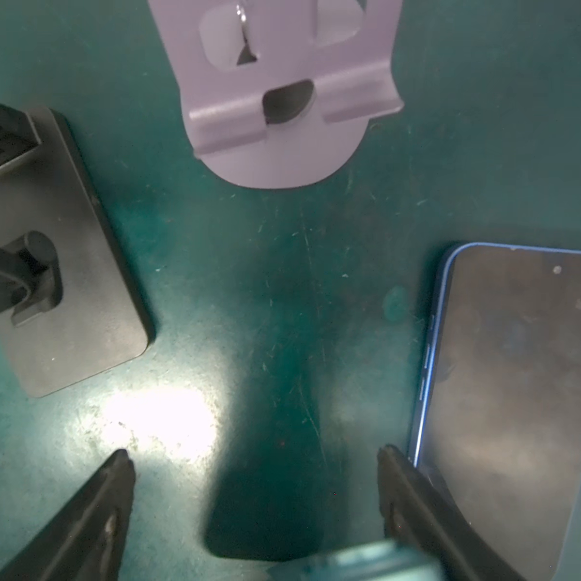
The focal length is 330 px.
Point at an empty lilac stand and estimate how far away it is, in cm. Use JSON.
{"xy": [281, 161], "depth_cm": 14.4}
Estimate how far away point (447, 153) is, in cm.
13.9
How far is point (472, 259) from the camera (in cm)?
13.7
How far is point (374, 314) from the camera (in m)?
0.149
